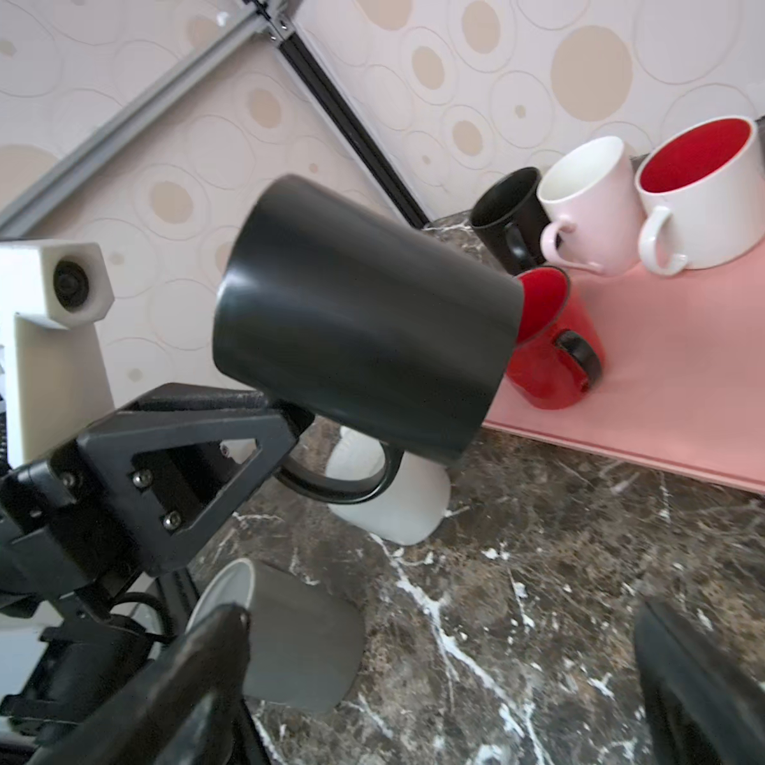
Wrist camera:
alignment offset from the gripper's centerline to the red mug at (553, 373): 8.8 cm right / 6.0 cm down
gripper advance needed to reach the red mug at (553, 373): 24.5 cm
